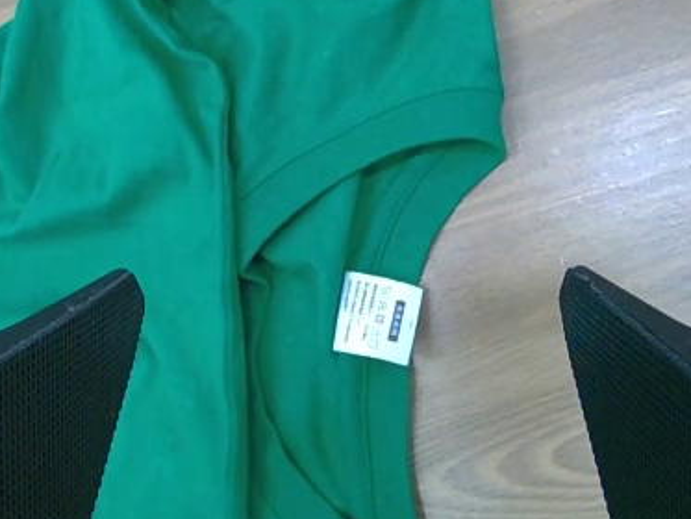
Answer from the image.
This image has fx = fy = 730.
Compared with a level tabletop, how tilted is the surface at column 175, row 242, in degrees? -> Approximately 11°.
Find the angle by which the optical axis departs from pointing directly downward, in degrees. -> Approximately 17°.
